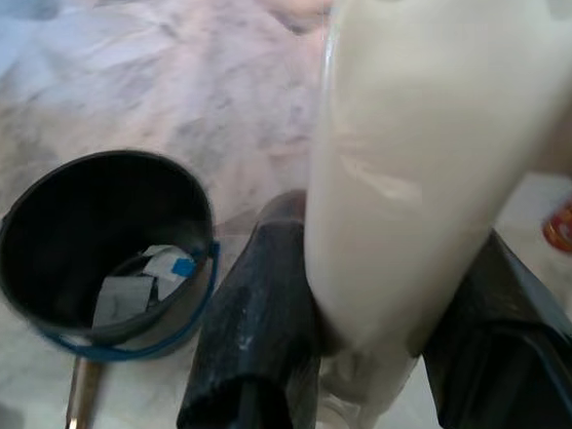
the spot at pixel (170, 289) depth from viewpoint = 803 mm
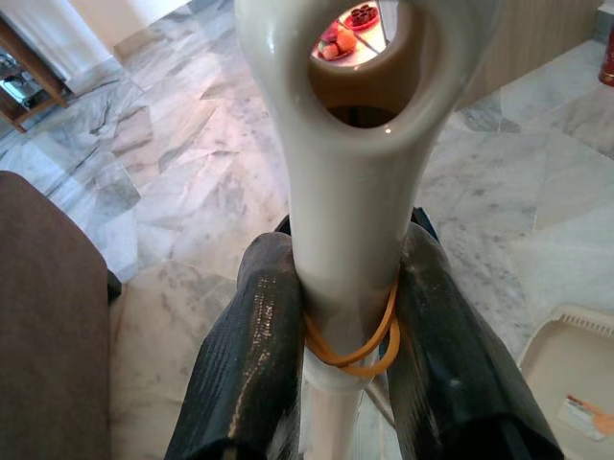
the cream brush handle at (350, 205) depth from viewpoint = 62 mm
